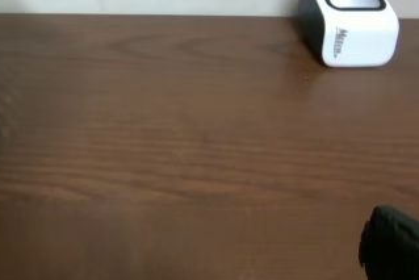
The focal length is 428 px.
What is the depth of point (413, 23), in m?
0.608
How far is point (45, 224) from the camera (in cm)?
29.4
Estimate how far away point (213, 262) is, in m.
0.273
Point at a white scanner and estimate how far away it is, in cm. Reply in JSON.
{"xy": [348, 18], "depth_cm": 45.6}
